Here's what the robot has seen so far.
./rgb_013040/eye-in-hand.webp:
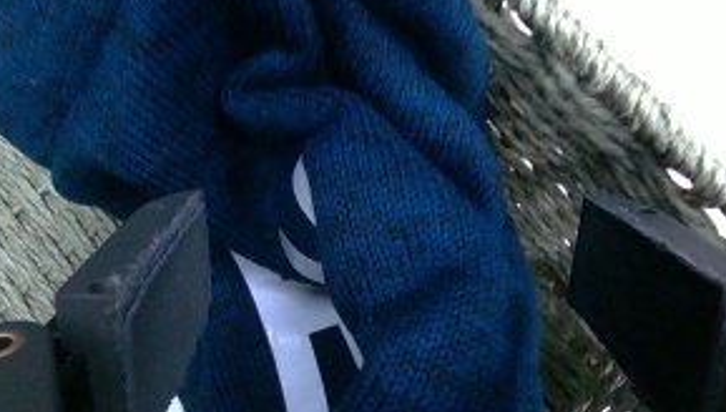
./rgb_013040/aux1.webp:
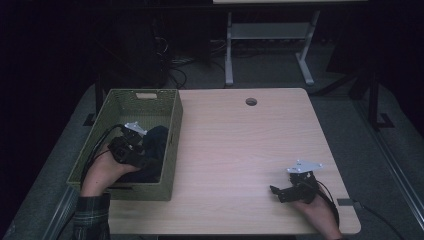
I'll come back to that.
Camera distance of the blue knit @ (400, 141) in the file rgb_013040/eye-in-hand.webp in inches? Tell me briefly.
That's 4.5 in.
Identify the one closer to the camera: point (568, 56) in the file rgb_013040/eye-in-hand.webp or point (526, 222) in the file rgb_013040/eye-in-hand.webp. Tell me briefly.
Closer: point (568, 56) in the file rgb_013040/eye-in-hand.webp
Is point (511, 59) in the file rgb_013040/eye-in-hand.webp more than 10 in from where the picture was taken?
No.
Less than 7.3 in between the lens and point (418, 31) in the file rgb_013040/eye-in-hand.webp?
Yes.
